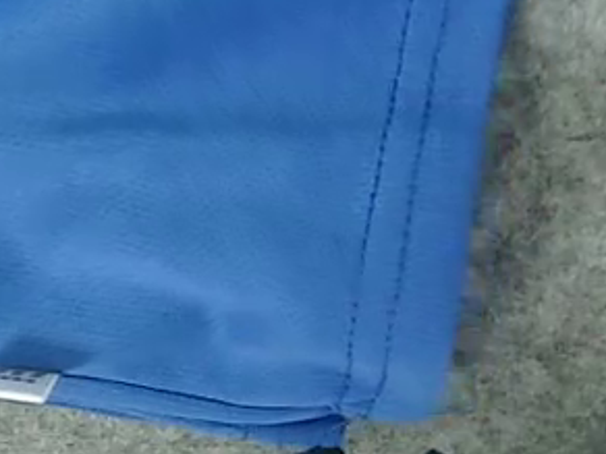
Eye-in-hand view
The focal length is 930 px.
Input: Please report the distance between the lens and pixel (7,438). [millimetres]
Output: 210 millimetres
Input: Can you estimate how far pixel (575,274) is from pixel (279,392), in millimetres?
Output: 65 millimetres
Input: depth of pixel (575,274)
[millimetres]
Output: 180 millimetres
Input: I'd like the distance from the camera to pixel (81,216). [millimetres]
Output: 187 millimetres
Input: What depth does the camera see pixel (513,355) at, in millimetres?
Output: 188 millimetres
